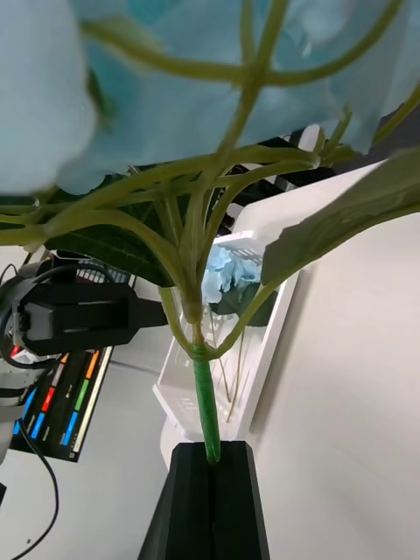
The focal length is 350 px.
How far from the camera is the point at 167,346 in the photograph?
2.36 meters

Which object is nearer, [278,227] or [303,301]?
[303,301]

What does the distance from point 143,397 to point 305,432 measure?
202.9 centimetres

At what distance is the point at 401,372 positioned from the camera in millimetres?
383

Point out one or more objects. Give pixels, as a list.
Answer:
- stem (204, 398)

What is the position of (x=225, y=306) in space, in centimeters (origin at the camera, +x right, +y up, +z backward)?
(4.0, -5.1, -69.2)

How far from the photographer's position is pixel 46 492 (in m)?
2.13

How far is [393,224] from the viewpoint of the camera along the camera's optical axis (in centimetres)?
46.7

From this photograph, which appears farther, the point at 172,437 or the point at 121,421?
the point at 121,421

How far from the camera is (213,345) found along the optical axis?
815mm

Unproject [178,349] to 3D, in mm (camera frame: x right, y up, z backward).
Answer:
(-62, -159, -798)

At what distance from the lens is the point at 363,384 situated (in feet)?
1.39

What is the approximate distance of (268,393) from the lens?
0.59 m

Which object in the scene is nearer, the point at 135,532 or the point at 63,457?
the point at 63,457

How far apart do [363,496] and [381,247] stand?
309 mm

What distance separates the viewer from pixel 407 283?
41.6 cm

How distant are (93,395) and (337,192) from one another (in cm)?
161.5

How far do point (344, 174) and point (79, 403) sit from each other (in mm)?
1638
